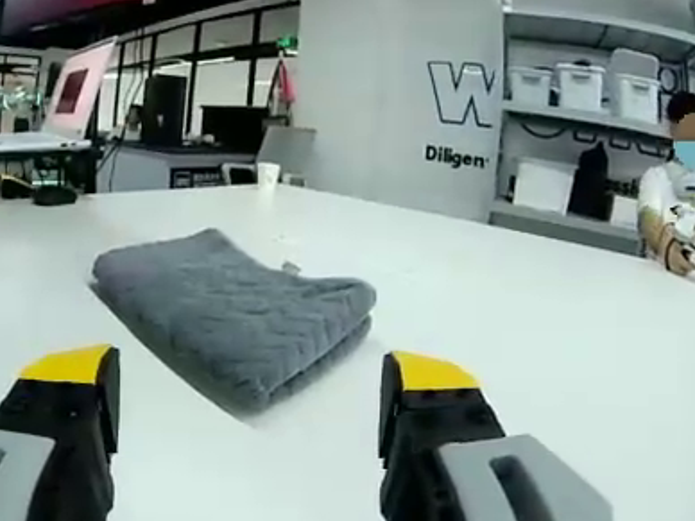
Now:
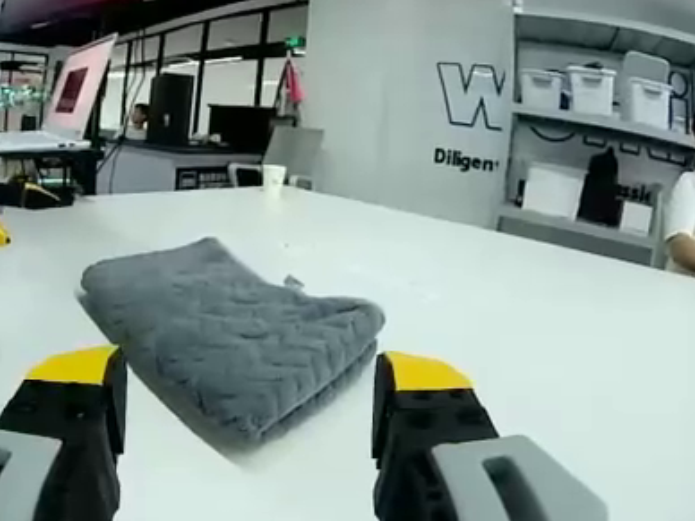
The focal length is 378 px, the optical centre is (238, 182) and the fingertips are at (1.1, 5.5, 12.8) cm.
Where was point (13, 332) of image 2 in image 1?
[25, 319]
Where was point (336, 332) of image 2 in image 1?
[333, 307]
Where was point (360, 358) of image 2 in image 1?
[356, 331]
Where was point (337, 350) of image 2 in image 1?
[334, 322]
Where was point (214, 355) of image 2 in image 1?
[222, 327]
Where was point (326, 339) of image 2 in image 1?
[324, 313]
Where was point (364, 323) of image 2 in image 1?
[358, 299]
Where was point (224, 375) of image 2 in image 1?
[232, 344]
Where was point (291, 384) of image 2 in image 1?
[293, 350]
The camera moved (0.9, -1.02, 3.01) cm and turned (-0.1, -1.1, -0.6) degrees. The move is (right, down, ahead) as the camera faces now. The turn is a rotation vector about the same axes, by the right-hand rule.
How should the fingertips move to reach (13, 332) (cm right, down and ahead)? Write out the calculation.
Match in image 1: (25, 319)
Lens distortion: too large to triangulate
Depth by eye ≈ 27.3 cm
Right of the camera ≈ -20.0 cm
Down from the camera ≈ 13.3 cm
From the fingertips = (right, down, depth) - fingertips = (-20.0, 13.3, 27.3) - (1.1, 5.5, 12.8) = (-21.1, 7.8, 14.5) cm
If I closed now, would that point be between the fingertips? no
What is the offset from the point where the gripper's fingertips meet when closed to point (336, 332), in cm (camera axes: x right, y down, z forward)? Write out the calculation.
Match in image 1: (333, 307)
Lens distortion: too large to triangulate
Depth by eye ≈ 26.6 cm
Right of the camera ≈ 7.5 cm
Down from the camera ≈ 11.5 cm
From the fingertips = (right, down, depth) - fingertips = (7.5, 11.5, 26.6) - (1.1, 5.5, 12.8) = (6.4, 6.0, 13.8) cm
If I closed now, would that point be between the fingertips? no
